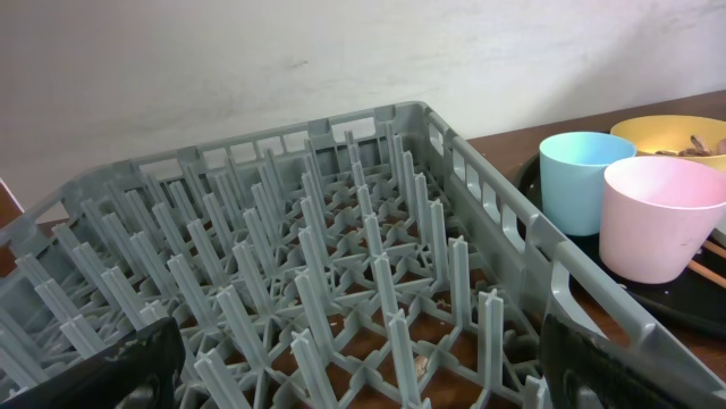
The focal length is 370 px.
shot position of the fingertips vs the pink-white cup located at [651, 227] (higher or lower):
lower
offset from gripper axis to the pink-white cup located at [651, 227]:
right by 21.1 cm, down by 6.0 cm
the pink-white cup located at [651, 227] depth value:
26.7 cm
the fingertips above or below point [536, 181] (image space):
below
